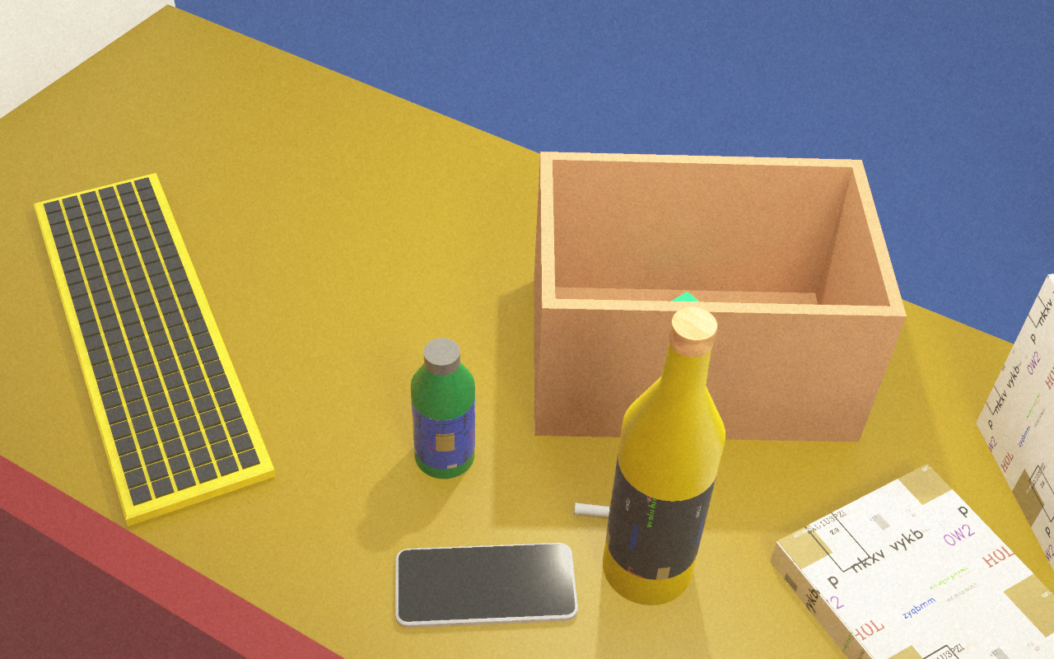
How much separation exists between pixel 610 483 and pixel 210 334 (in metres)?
0.411

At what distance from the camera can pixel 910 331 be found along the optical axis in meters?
1.232

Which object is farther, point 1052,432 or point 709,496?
point 1052,432

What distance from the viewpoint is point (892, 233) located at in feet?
7.858

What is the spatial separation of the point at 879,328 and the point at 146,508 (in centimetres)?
63.5

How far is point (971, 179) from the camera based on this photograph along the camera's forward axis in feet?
8.250

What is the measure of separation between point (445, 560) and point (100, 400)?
1.178 feet

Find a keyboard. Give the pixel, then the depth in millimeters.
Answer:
(150, 350), 1165 millimeters

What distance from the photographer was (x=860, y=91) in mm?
2707

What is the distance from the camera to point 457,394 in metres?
1.020

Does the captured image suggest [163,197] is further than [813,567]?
Yes

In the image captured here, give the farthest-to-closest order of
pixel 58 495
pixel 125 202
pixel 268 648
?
pixel 125 202 → pixel 58 495 → pixel 268 648

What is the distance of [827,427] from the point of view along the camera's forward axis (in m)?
1.120

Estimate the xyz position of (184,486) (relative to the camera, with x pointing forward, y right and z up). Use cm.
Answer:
(105.8, -29.5, -13.5)

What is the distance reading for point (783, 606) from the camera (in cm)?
101.6

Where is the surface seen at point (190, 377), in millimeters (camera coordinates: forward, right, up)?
(1140, -312, -45)

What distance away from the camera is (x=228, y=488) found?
1.070 metres

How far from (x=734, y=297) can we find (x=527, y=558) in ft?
1.245
